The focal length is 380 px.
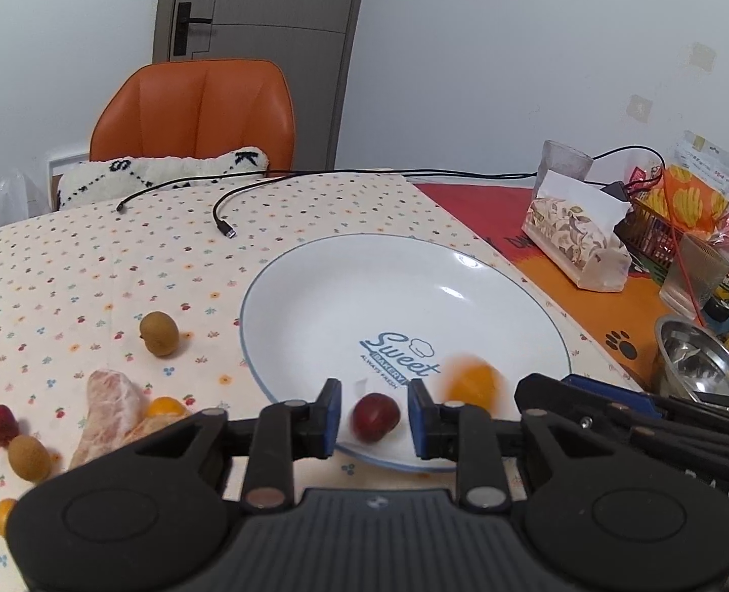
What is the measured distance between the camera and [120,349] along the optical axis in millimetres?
212

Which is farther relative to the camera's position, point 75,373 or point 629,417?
point 75,373

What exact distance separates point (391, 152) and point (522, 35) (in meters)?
0.711

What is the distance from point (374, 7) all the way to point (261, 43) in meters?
0.504

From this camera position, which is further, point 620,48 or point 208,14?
point 208,14

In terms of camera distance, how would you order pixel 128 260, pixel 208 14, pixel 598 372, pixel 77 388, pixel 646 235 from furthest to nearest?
pixel 208 14, pixel 646 235, pixel 128 260, pixel 598 372, pixel 77 388

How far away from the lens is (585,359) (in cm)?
26.9

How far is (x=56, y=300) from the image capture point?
23.3 centimetres

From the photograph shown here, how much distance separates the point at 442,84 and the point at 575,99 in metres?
0.497

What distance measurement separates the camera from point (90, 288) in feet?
0.833

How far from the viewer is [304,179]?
501mm

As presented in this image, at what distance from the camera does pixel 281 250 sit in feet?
1.094

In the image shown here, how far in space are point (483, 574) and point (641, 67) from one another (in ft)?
2.957

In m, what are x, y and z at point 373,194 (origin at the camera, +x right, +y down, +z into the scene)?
(0.011, -0.133, 0.483)

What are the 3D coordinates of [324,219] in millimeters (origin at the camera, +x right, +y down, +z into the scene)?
(-43, -82, 396)

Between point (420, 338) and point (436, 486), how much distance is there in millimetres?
110

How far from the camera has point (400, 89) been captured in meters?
1.248

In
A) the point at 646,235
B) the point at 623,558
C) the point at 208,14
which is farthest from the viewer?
the point at 208,14

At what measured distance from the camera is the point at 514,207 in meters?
0.551

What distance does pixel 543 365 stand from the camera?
0.724 ft

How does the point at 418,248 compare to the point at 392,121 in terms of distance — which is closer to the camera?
the point at 418,248

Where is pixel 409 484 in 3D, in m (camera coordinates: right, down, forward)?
(0.022, 0.096, 0.175)

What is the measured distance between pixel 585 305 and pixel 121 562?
16.36 inches
